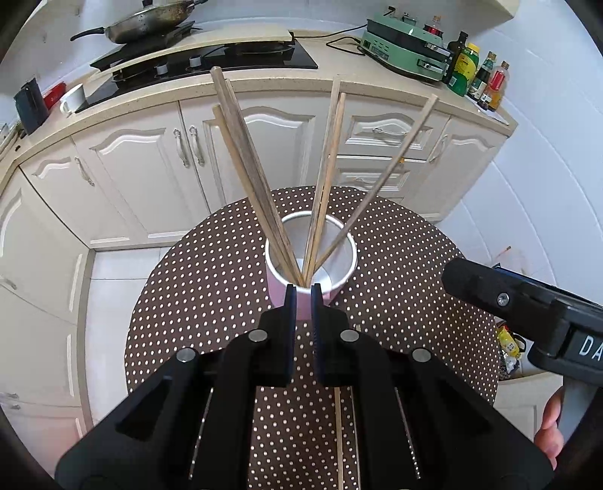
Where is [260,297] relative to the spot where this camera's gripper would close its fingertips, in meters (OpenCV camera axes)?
(-0.052, 0.044, 0.147)

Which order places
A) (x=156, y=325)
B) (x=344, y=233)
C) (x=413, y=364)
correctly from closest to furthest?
(x=413, y=364)
(x=344, y=233)
(x=156, y=325)

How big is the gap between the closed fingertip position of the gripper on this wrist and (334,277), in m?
0.11

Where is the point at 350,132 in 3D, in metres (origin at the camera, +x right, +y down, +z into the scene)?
(0.138, -0.295, 0.625)

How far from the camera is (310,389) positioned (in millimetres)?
222

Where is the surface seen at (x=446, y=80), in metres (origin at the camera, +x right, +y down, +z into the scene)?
(0.580, -0.616, 0.652)

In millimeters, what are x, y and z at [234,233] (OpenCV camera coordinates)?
(-97, 0, 321)

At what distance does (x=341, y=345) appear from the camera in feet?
0.24

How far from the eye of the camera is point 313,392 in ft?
0.72

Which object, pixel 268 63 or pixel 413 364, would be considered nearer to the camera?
pixel 413 364

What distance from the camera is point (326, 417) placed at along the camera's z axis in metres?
0.20

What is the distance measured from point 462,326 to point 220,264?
0.37m

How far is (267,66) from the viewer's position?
47.5 cm

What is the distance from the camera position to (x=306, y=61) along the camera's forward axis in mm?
514

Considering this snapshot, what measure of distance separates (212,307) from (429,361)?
0.843ft

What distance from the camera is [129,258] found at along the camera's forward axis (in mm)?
959

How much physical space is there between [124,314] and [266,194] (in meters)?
1.12

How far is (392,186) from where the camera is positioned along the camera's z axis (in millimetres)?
871

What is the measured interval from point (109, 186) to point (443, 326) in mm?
983

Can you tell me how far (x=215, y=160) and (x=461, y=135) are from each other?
0.85m

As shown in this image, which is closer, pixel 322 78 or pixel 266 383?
pixel 266 383

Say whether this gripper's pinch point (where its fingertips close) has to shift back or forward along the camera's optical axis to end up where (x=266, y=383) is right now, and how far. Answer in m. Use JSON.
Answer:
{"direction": "back", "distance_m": 0.064}

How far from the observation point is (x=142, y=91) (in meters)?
0.40

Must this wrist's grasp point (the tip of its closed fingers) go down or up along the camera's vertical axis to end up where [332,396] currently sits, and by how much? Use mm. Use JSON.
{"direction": "down", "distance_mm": 154}

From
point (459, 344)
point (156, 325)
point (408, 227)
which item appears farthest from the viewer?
point (408, 227)

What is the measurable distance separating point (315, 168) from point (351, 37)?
684 millimetres

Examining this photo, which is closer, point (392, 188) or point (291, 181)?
point (291, 181)
